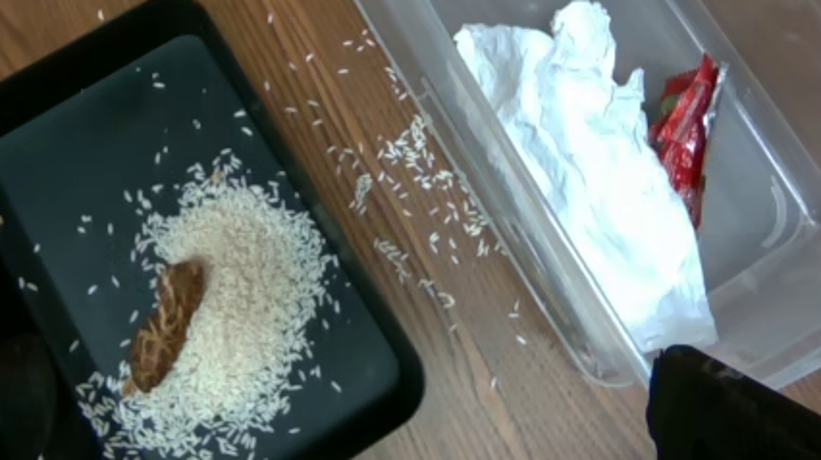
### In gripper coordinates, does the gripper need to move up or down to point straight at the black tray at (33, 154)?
Down

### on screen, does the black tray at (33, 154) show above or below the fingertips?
Above

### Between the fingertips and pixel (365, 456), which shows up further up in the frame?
The fingertips

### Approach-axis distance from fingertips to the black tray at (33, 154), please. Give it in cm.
26.6 cm

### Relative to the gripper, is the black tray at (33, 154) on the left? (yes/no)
Yes

